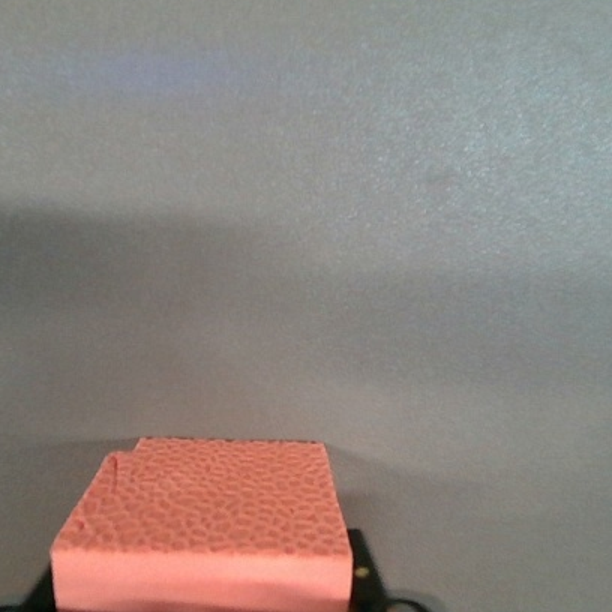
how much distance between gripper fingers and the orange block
Approximately 5.7 cm
